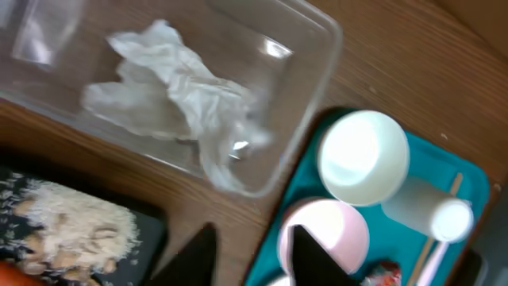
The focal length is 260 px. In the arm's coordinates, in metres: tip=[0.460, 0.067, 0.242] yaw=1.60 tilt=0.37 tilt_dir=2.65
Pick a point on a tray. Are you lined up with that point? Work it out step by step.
Tray: at (398, 242)
Spot straight below the gripper: (218, 143)
Offset right in the image ≈ 0.275 m
Offset up in the image ≈ -0.161 m
Image right, in the arm's axes = (cos(yaw), sin(yaw)) = (cos(1.60), sin(1.60)) = (-0.029, 1.000)
Image up, in the arm's axes = (-sin(yaw), cos(yaw)) = (-1.000, -0.029)
Move = offset right · image right + offset up · image up = 0.275 · (-0.029, 1.000) + (-0.161) · (-1.000, -0.029) = (0.153, 0.280) m
Target = tip + move = (0.460, 0.067) + (0.153, 0.280) = (0.613, 0.347) m
Distance to move = √(0.153² + 0.280²) = 0.319 m
Lined up (within 0.02 m)? 0.319 ≥ 0.02, so no
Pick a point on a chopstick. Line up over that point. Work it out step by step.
Chopstick: at (459, 177)
Spot straight below the gripper: (218, 143)
Offset right in the image ≈ 0.367 m
Offset up in the image ≈ -0.059 m
Image right, in the arm's axes = (cos(yaw), sin(yaw)) = (cos(1.60), sin(1.60)) = (-0.029, 1.000)
Image up, in the arm's axes = (-sin(yaw), cos(yaw)) = (-1.000, -0.029)
Move = offset right · image right + offset up · image up = 0.367 · (-0.029, 1.000) + (-0.059) · (-1.000, -0.029) = (0.048, 0.369) m
Target = tip + move = (0.460, 0.067) + (0.048, 0.369) = (0.508, 0.436) m
Distance to move = √(0.048² + 0.369²) = 0.372 m
Lined up before moving (within 0.02 m)? 0.372 ≥ 0.02, so no
